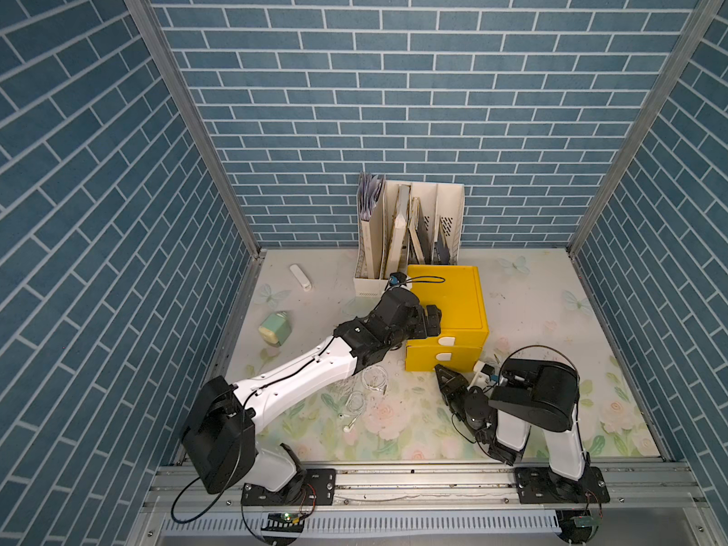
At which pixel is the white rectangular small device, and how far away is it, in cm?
(305, 285), 109.5 cm
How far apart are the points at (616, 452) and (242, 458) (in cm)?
83.6
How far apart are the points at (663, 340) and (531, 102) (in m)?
0.70
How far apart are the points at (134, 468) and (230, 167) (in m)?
0.80
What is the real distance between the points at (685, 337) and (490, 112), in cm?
72.9
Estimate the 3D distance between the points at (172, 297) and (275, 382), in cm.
53.7
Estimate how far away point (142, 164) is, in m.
0.72
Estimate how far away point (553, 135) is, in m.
0.95
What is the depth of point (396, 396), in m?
0.89
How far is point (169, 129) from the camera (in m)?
0.81
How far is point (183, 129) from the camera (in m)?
0.88
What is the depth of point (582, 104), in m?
0.88
